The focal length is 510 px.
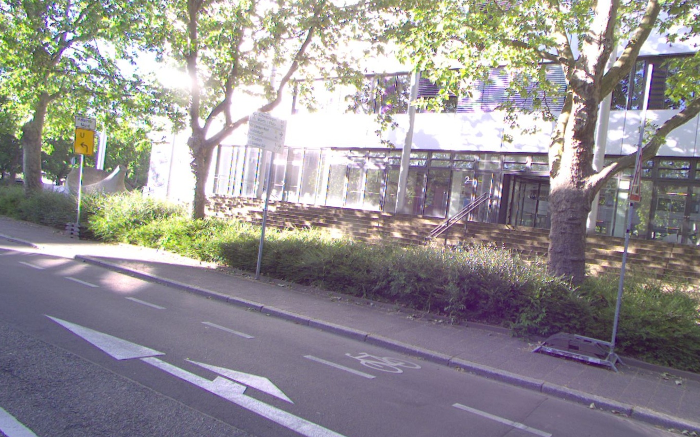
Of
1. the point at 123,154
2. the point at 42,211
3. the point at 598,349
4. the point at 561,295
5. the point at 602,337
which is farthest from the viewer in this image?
the point at 123,154

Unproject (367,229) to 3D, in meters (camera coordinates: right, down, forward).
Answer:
(0.69, 0.42, 19.01)

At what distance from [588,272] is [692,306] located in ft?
5.47

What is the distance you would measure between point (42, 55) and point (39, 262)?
30.1 ft

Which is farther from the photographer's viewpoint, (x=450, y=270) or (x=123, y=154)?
(x=123, y=154)

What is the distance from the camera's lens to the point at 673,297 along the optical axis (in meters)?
7.96

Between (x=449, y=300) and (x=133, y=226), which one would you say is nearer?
(x=449, y=300)

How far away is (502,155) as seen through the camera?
2207 cm

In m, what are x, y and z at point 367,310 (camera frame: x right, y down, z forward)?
(0.33, 1.64, 9.36)

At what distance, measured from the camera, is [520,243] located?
15.9 meters

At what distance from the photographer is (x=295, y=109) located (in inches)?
1197

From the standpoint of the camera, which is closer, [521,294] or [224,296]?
[521,294]

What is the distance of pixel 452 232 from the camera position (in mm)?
17470

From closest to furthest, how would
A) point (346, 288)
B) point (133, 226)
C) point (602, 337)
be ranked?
point (602, 337) → point (346, 288) → point (133, 226)

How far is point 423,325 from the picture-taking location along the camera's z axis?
27.9 feet

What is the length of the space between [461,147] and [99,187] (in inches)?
574

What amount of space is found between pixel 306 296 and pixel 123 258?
210 inches

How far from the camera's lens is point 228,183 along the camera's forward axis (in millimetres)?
33422

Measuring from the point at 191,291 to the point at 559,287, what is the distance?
672 cm

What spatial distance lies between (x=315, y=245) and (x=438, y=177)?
26.1 metres

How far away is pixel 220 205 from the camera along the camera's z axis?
83.5 ft

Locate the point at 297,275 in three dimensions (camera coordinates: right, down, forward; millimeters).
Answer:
(-1107, 1187, 11239)

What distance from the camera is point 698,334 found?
6.73m
